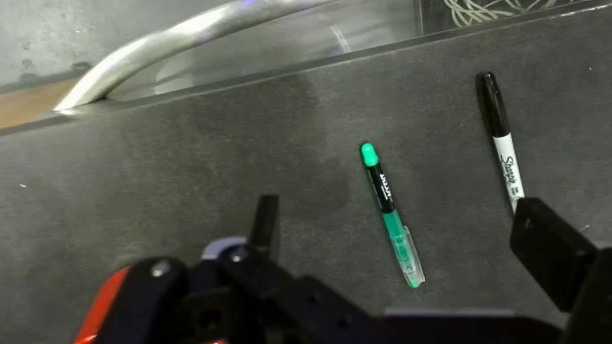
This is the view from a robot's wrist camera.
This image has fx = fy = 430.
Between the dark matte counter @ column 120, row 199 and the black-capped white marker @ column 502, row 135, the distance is 28 centimetres.
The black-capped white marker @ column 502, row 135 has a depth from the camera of 31 centimetres.
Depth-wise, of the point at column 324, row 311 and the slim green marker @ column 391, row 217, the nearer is the point at column 324, row 311.
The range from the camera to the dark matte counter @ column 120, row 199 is 30 centimetres.
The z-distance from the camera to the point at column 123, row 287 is 10 centimetres.
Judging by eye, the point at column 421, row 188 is 33 centimetres from the camera.
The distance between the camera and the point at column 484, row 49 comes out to 30 centimetres.
